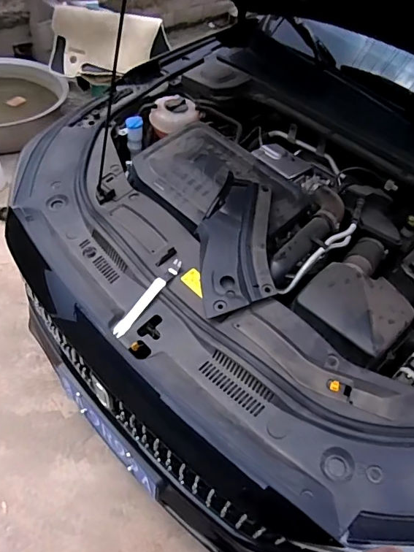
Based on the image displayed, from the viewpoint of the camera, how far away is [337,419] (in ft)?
2.84

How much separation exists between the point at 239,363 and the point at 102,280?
15.76 inches

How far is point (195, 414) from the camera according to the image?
34.40 inches

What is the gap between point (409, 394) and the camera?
0.89 metres

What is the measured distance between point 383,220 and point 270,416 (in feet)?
2.36

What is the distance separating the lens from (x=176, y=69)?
5.237ft

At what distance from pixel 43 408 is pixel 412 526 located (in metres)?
1.28

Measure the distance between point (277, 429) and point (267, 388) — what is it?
0.08m

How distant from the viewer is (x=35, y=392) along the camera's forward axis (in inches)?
64.00

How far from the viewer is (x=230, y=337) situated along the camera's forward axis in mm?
950

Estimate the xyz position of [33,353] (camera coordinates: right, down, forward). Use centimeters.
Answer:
(-71.4, 32.0, 174.9)

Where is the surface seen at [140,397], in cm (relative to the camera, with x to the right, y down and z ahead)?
(-14.2, 26.0, 90.8)

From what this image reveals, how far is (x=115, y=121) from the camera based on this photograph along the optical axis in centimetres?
143.6

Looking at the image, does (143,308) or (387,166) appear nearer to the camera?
(143,308)

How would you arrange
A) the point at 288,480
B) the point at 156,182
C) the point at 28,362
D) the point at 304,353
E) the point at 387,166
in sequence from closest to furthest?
1. the point at 288,480
2. the point at 304,353
3. the point at 156,182
4. the point at 387,166
5. the point at 28,362

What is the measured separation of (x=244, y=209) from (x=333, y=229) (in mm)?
245

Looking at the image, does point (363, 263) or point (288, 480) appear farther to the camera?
point (363, 263)

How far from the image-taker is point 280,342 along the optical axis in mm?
940

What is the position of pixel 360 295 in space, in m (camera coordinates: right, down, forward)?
(0.355, 0.046, 1.010)

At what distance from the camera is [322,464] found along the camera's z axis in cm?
82.6

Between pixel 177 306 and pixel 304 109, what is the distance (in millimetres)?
960

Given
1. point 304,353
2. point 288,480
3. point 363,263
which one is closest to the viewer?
point 288,480

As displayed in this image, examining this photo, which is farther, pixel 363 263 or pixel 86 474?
pixel 86 474
